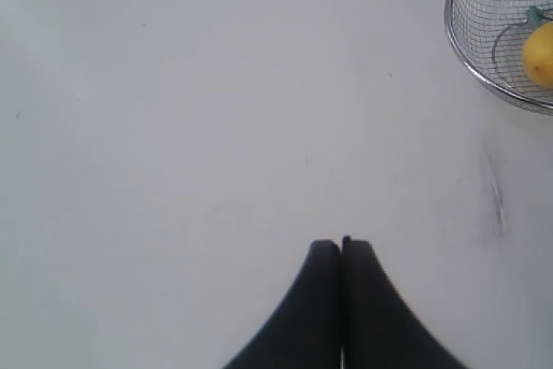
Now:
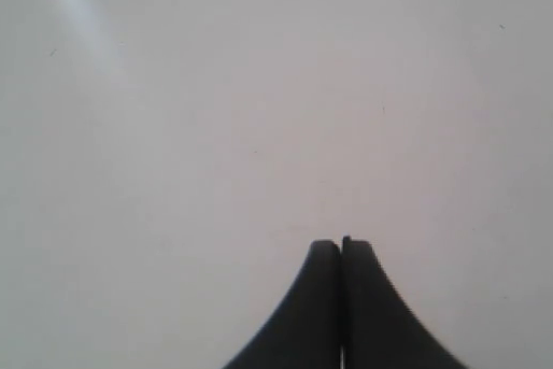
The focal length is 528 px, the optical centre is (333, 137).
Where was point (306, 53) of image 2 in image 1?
[241, 109]
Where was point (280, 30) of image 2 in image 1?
[216, 85]
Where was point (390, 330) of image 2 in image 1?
on the gripper
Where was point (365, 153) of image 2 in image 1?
[298, 206]
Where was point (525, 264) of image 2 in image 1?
[405, 285]
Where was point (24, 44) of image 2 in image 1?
out of view
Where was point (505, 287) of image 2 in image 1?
hidden
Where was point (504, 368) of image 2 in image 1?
hidden
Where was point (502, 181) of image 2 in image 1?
[392, 222]
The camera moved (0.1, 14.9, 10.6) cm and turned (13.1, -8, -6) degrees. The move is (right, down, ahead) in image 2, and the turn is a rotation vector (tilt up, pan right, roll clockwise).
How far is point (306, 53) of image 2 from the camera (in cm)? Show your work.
Match in image 1: (241, 109)
Lens distortion: small
Corrected for the turn = (241, 109) rotated by (-13.1, 8, 6) degrees = (312, 225)
Shift in y = 225 − 53 = 172 px
Pixels from centre = 225 − 137 = 88 px
Depth = (focal length × move down − pixels from centre × move ahead) / shift = (528 × 14.9 − 88 × 10.6) / 172 = (7867.2 − 932.8) / 172 = 6934.4 / 172 = 40.3 cm
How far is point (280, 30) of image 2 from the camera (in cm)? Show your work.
Match in image 1: (216, 85)
Lens distortion: small
Corrected for the turn = (216, 85) rotated by (-13.1, 8, 6) degrees = (291, 198)
Shift in y = 198 − 30 = 168 px
Pixels from centre = 198 − 137 = 61 px
Depth = (focal length × move down − pixels from centre × move ahead) / shift = (528 × 14.9 − 61 × 10.6) / 168 = (7867.2 − 646.6) / 168 = 7220.6 / 168 = 43.0 cm
